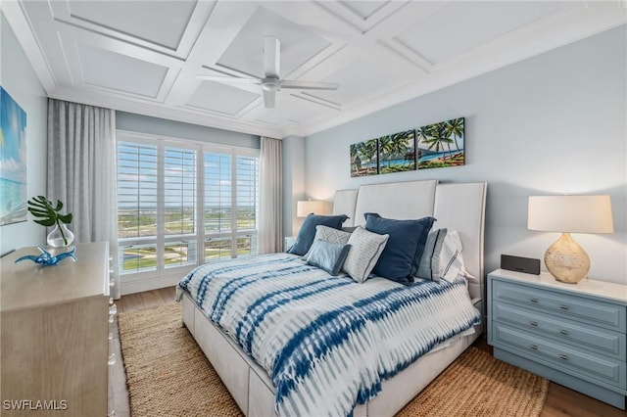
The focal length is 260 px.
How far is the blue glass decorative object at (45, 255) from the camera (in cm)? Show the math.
Edge pixels: (14, 260), (76, 260)
Physical span ~ 33.1 cm
Span in the image = 76 - 14 = 62 px
Depth = focal length * physical span / span in the image = 260 * 33.1 / 62 = 138.8 cm
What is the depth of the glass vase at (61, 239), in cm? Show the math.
Edge pixels: (46, 236), (74, 236)
Physical span ~ 22.7 cm
Span in the image = 74 - 46 = 28 px
Depth = focal length * physical span / span in the image = 260 * 22.7 / 28 = 210.8 cm
